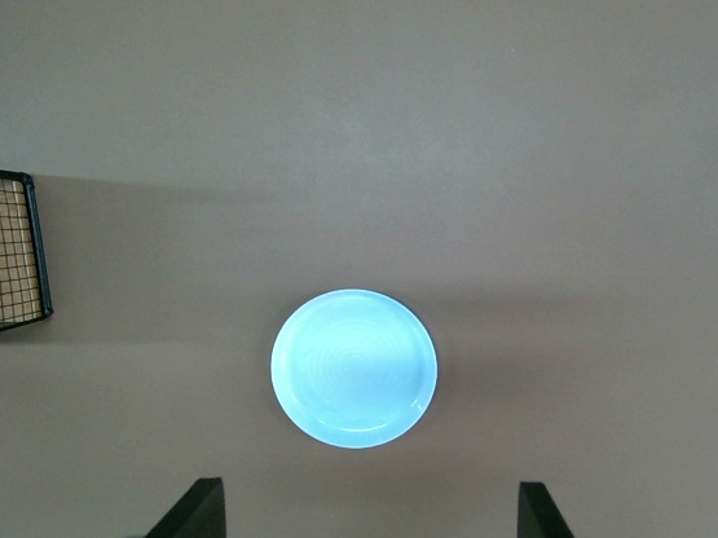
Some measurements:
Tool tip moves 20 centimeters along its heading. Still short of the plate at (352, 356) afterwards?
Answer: Yes.
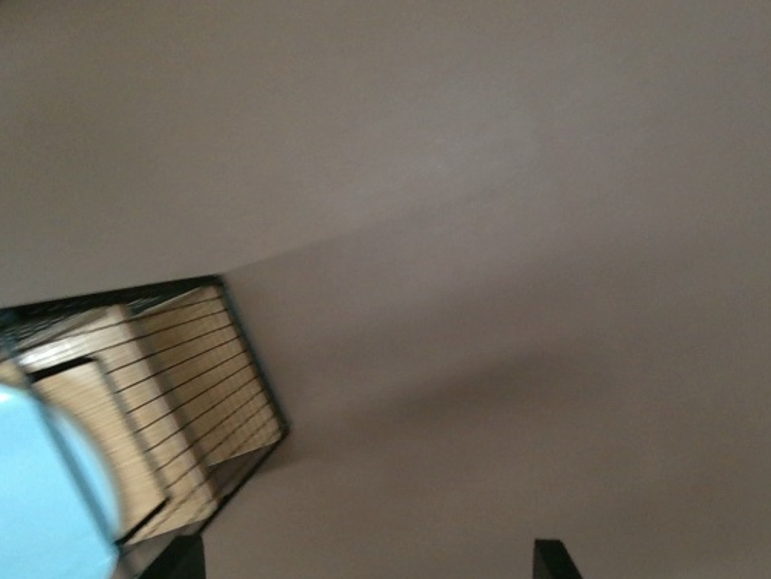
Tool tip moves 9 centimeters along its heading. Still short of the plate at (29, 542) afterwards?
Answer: Yes.
